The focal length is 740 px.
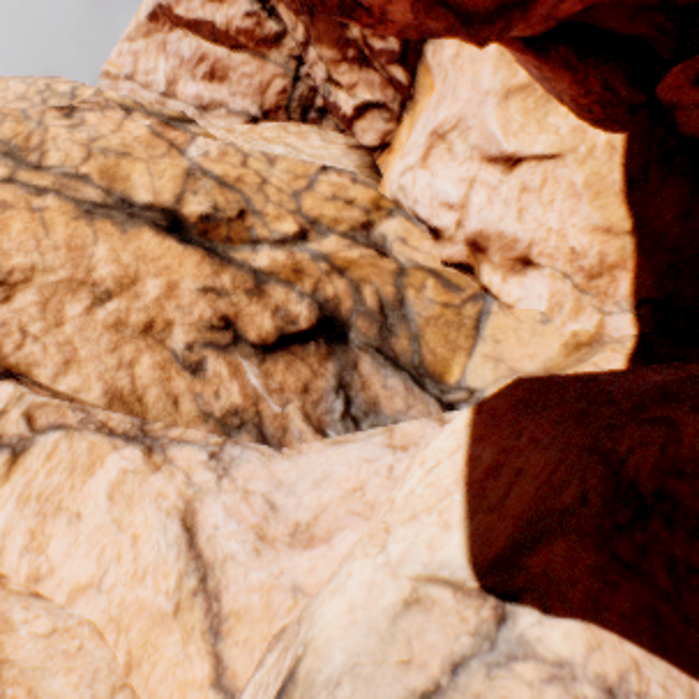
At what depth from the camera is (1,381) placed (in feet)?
49.6

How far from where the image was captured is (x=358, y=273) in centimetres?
2134

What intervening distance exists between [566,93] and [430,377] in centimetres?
1105

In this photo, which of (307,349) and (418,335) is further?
(418,335)

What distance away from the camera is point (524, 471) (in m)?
5.34

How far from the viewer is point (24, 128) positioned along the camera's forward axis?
19928mm

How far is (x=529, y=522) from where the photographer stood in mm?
5068

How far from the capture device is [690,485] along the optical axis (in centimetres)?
532

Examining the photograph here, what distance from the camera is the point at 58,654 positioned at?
10.4m

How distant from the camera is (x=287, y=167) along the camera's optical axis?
2287 cm

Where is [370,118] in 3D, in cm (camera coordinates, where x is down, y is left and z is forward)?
(-863, -71, 2689)

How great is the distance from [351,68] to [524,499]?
23877 mm

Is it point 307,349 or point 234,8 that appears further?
point 234,8

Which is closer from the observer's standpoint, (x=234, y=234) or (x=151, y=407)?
(x=151, y=407)

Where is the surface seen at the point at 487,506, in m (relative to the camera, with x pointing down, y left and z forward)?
(0.98, -0.85, 5.35)

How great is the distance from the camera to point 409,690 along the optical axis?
15.6 feet

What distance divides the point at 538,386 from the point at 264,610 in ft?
19.3

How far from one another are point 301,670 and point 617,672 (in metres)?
1.79

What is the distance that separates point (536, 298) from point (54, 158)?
14.1 m

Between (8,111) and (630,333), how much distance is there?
60.1 feet

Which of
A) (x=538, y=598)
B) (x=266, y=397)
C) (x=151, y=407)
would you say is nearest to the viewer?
(x=538, y=598)

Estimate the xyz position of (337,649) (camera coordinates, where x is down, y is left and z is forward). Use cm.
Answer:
(178, 13, 494)

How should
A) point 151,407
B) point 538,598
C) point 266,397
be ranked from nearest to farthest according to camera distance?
1. point 538,598
2. point 151,407
3. point 266,397
